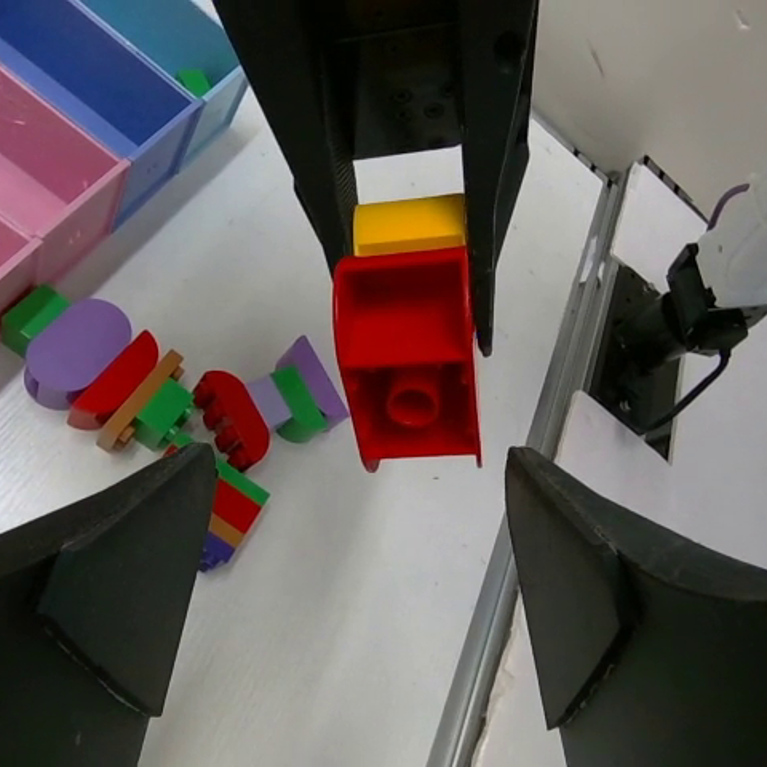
From one end to the other, the purple brick at [66, 358] is roughly 2.6 inches.
The true width of the purple brick at [66, 358] is 1.5 inches.
As for the green brick at [42, 307] and the yellow brick at [429, 222], the farther away is the green brick.
